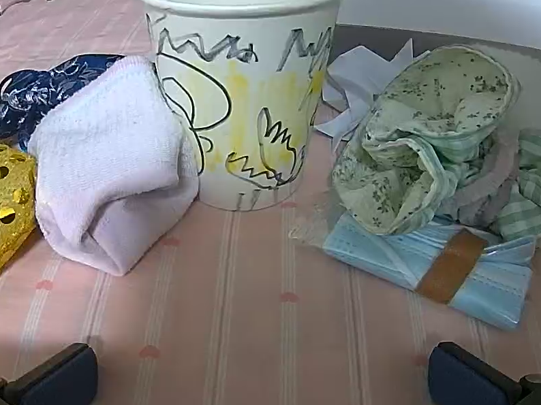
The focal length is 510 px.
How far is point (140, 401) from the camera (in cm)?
14.6
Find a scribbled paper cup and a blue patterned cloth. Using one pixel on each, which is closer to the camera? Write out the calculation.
Scribbled paper cup: at (240, 21), depth ≈ 14.2 cm
Blue patterned cloth: at (28, 94), depth ≈ 22.1 cm
Comparison: 14.2 < 22.1
Closer: scribbled paper cup
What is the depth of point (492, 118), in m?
0.151
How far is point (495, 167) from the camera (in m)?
0.169
